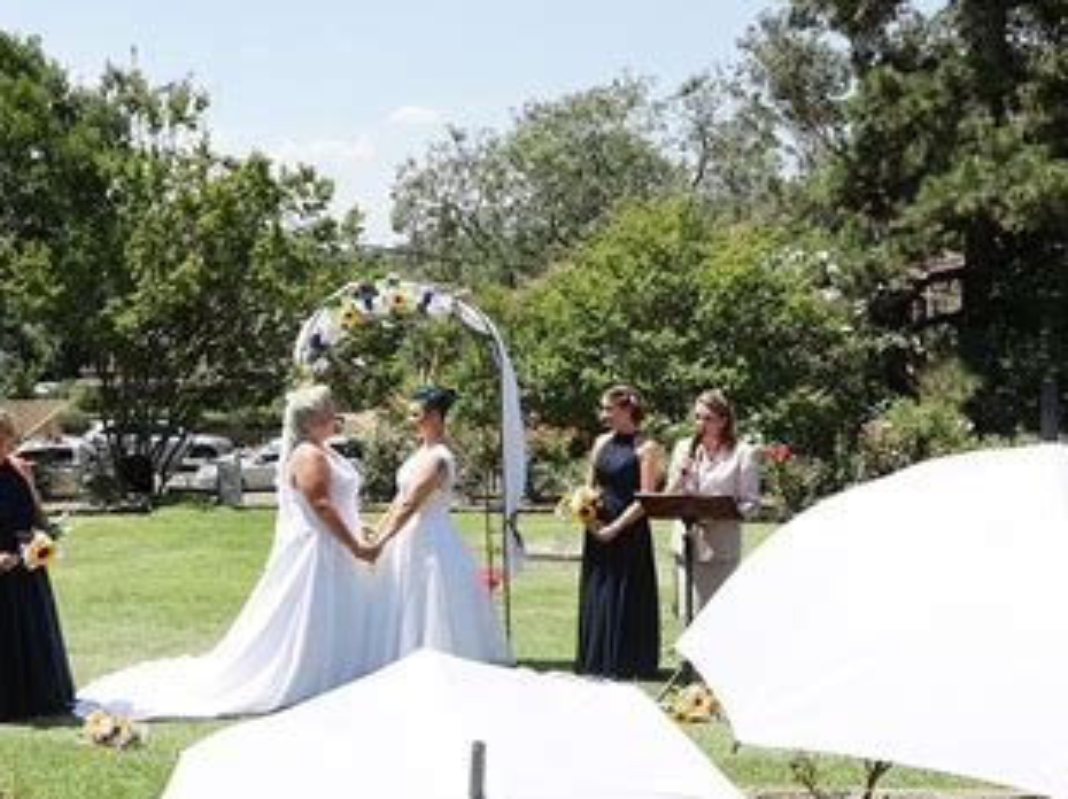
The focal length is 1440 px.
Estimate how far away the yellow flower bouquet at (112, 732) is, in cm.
807.8
